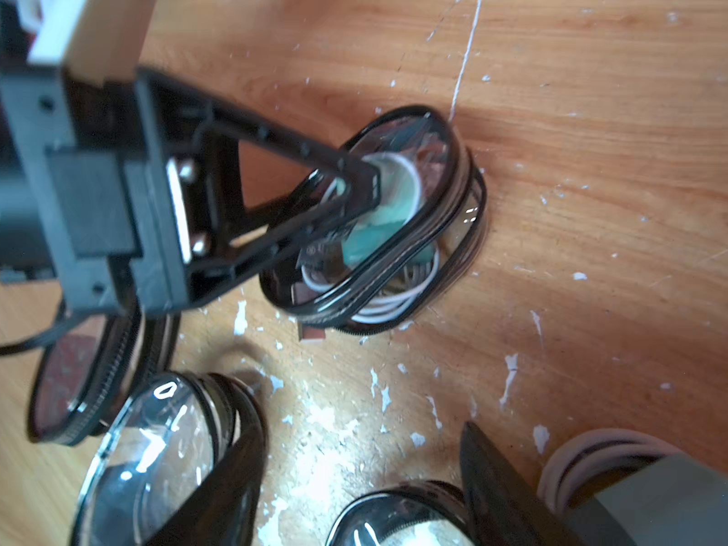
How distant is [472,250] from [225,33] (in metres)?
0.27

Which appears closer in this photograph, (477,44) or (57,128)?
(57,128)

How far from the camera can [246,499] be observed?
0.275 feet

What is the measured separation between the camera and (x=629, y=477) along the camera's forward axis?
10.3cm

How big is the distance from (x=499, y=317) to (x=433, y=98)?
123 millimetres

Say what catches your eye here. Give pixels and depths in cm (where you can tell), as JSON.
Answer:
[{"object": "clear case", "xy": [467, 222]}, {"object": "teal adapter", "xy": [376, 226], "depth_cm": 13.1}]

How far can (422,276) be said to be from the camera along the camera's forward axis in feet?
0.46

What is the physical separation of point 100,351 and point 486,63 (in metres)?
0.27

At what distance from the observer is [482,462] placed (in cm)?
8.0

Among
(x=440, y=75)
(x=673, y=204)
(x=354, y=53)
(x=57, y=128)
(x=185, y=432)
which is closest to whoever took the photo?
(x=57, y=128)

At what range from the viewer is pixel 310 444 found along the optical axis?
16.2cm

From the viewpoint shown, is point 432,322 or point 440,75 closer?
point 432,322

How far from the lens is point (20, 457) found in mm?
231

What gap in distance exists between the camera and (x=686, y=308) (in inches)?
4.77

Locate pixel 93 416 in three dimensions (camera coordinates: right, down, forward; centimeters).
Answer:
(-15.3, 7.5, 17.3)

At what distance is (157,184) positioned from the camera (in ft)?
0.28

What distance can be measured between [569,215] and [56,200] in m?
0.19

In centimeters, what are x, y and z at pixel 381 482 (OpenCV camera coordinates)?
(0.8, 9.2, 14.6)
